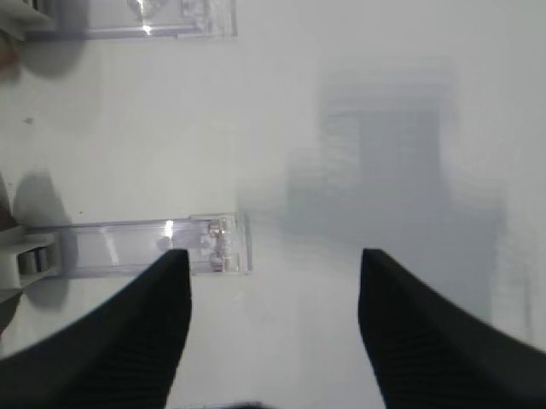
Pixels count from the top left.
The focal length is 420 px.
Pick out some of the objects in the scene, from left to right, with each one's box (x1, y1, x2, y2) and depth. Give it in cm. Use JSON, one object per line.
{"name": "white plastic part", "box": [0, 227, 61, 290], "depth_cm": 24.5}
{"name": "white plastic part", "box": [0, 0, 51, 40], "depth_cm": 22.7}
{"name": "clear plastic case", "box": [26, 0, 237, 41], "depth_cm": 25.0}
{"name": "clear plastic case", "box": [29, 214, 251, 277], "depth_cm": 26.3}

